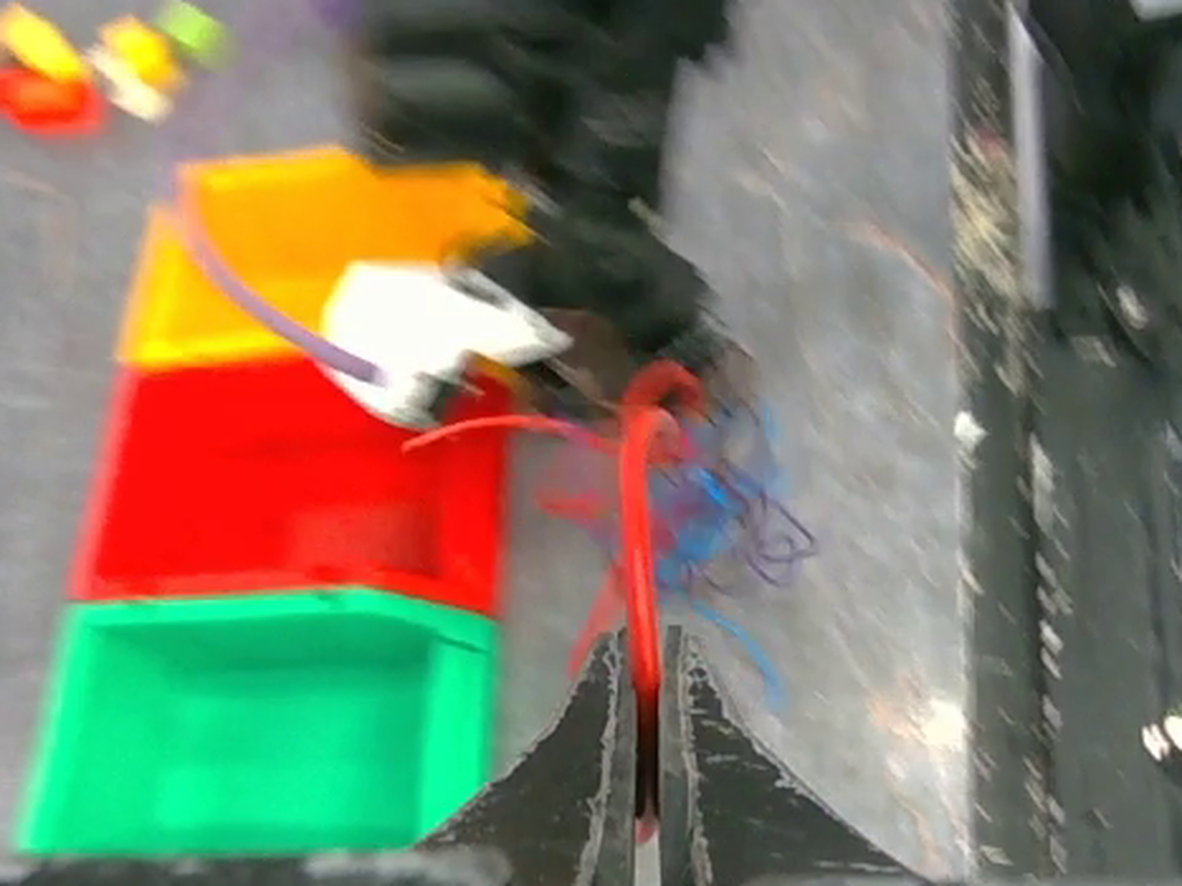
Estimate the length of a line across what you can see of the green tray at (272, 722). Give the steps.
Physical size ≈ 19.0 cm
Edge pixels: (46, 722), (494, 722)
Apparent size = 494 - 46 = 448 px
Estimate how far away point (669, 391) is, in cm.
50.3
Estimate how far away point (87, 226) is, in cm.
69.3
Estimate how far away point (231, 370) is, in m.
0.52
